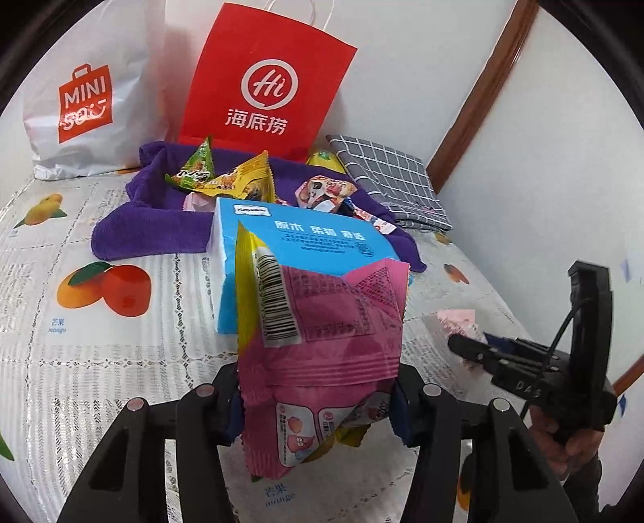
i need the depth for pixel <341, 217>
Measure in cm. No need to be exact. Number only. 22
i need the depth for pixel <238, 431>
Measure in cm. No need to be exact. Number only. 7
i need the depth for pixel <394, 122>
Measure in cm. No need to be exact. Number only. 52
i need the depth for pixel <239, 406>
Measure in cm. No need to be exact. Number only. 8
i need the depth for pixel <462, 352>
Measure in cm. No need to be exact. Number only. 19
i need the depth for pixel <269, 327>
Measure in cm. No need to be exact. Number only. 8
